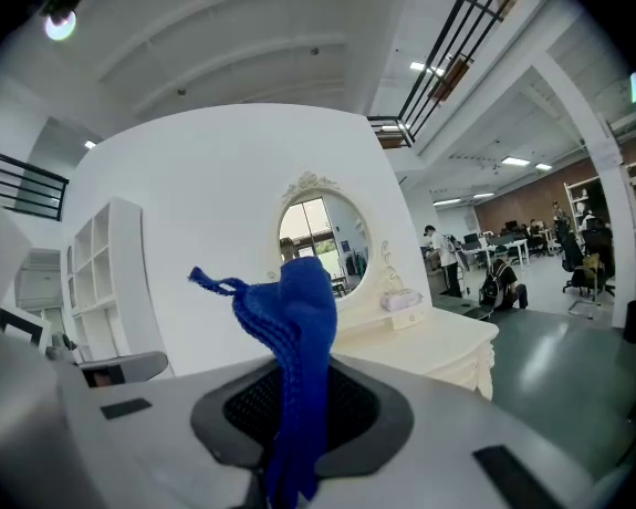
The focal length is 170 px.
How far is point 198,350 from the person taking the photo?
72.2 centimetres

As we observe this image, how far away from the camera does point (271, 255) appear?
77.5 cm

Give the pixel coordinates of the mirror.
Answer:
(323,247)

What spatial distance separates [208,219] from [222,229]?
0.114 metres

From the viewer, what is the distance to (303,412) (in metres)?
0.063

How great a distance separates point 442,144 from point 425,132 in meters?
0.352

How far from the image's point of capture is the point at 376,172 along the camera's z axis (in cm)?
87.8

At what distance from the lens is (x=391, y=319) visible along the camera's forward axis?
0.682 m

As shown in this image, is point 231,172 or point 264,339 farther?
point 231,172

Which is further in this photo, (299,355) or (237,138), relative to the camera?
(237,138)

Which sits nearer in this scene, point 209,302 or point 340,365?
point 340,365

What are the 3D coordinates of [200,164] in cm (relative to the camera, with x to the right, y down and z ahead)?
(-70.7, -56.7, 83.1)

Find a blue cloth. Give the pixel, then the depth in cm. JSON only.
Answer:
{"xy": [291, 352], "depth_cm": 7.9}

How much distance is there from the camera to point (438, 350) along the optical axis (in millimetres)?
426

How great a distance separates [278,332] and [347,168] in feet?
3.113

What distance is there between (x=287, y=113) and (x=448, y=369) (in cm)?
149.2

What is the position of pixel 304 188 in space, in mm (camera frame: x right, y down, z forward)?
(-64, -329, 807)

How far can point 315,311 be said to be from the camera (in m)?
0.088

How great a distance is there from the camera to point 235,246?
2.547 ft
